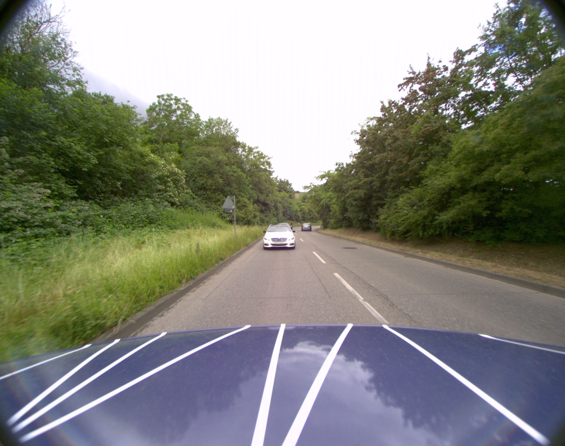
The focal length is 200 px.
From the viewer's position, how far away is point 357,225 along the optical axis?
18101 millimetres

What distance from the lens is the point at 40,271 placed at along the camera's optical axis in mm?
4835

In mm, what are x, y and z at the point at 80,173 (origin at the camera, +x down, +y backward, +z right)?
(-2845, -10978, -11253)

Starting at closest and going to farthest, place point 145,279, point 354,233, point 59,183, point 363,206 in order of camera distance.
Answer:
point 145,279
point 59,183
point 363,206
point 354,233

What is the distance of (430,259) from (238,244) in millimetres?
8601

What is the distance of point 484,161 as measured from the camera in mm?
5681

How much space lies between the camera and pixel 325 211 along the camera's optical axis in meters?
34.3

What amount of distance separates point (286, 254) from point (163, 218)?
10.8 meters

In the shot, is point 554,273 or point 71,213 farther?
point 71,213

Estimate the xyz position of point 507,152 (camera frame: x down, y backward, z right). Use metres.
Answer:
(-1.78, -4.90, 5.52)

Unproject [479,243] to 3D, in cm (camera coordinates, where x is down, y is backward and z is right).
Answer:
(69, -764, 753)

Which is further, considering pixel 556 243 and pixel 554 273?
pixel 556 243

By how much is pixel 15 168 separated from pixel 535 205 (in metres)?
17.1

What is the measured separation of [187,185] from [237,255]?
1722 centimetres

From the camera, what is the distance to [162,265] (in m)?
5.02

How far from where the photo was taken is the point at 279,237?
37.0ft

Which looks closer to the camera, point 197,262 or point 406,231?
point 197,262

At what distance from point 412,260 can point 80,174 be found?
1744 cm

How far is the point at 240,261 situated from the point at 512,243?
9656 mm

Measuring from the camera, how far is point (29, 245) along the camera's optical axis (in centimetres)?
633

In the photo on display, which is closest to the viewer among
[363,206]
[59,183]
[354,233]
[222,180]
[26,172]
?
[26,172]

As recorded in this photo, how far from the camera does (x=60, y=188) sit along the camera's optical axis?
875 centimetres

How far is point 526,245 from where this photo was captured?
6.29 m
